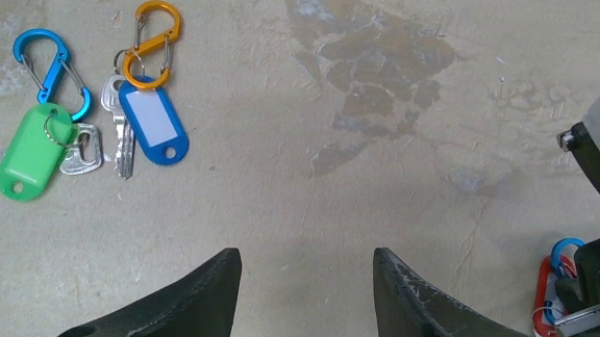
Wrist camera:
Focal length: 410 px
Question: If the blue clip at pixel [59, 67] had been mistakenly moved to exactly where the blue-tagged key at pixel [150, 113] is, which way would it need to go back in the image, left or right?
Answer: left

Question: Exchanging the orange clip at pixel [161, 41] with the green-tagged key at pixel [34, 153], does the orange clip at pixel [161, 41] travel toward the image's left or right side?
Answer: left

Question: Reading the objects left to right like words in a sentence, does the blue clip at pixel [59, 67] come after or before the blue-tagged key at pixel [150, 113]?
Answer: before

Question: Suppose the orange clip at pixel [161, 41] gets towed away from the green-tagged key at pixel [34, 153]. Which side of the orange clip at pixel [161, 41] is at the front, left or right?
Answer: right

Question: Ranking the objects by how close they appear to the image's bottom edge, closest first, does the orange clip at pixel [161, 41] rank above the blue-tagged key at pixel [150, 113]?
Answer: no

